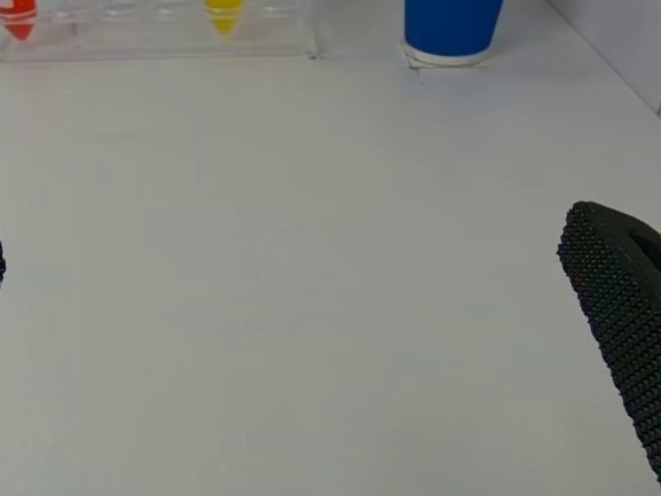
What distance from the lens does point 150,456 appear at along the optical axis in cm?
25.2

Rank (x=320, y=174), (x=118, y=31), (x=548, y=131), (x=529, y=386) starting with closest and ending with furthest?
(x=529, y=386)
(x=320, y=174)
(x=548, y=131)
(x=118, y=31)

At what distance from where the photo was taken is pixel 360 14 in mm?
599

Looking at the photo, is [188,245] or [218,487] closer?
[218,487]

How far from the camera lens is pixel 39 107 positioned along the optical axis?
45.6cm

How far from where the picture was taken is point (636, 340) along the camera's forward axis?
107mm

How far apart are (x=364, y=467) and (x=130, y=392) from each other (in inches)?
3.59

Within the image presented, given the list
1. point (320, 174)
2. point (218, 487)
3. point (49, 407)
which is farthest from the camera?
point (320, 174)

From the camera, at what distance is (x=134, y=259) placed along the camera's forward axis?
1.111 ft

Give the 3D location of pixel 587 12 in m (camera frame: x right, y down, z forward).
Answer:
(0.180, -0.169, 0.567)

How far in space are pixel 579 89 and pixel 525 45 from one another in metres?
0.07

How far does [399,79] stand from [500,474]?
31.0 centimetres

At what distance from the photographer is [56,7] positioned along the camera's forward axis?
0.58 metres

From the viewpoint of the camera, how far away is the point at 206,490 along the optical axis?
243 mm

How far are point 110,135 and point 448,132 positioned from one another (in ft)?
0.65

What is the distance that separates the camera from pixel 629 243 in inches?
4.47

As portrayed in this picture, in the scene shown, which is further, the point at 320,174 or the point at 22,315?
the point at 320,174

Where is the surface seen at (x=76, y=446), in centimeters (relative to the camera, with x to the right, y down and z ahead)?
(-9.0, 7.0, 25.3)

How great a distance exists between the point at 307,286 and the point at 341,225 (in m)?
0.05

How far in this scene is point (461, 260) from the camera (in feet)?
1.16

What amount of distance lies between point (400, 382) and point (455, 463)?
0.131 ft

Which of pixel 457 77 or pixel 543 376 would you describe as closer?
pixel 543 376

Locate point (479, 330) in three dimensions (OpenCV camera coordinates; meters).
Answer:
(0.059, 0.034, 0.315)
